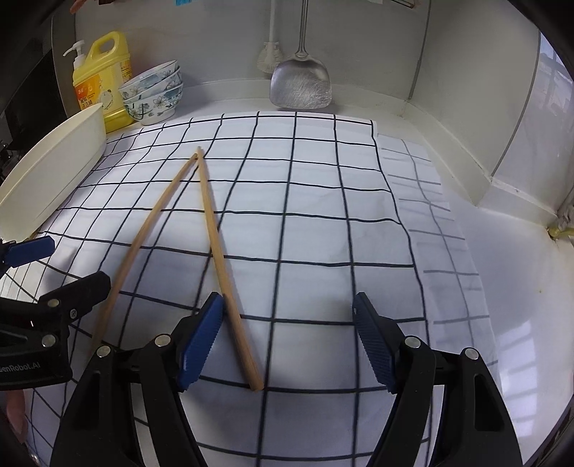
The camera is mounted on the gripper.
In this photo, of pixel (128, 152) and pixel (275, 110), the one closer to the camera is pixel (128, 152).
Pixel (140, 253) lies at roughly 13.8 cm from the camera.
The z-distance from the camera to pixel (244, 68) is 30.6 cm.
Comparing pixel (312, 344) with pixel (276, 90), the object at greater depth is pixel (276, 90).
The range from the camera to pixel (148, 309) is 11.5 cm.
The estimated distance from pixel (140, 253) to pixel (276, 90) is 28.5 cm.
